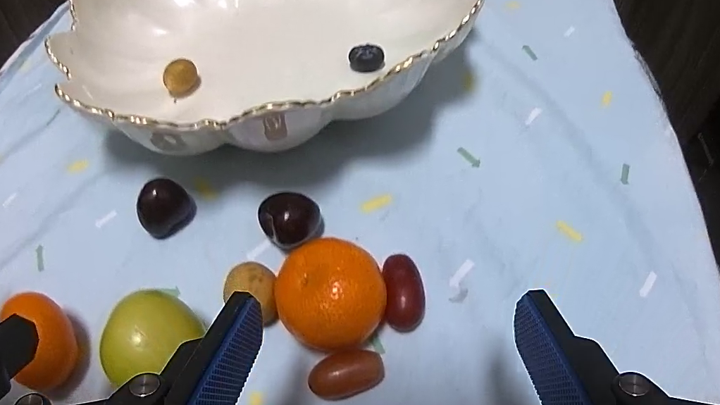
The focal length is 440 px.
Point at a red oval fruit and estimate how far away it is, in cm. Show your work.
Location: (404, 290)
Edges: (402, 253), (406, 332)
Apparent size = √((406 − 402)² + (332 − 253)²) = 79 px
True size ≈ 3.4 cm
Distance from the camera = focal length × true size ÷ apparent size = 440 × 3.4 ÷ 79 = 18.9 cm
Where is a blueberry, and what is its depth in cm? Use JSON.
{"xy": [365, 58], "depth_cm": 25.9}
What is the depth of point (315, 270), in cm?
16.1
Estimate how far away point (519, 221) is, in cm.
21.0
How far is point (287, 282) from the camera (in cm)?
16.4
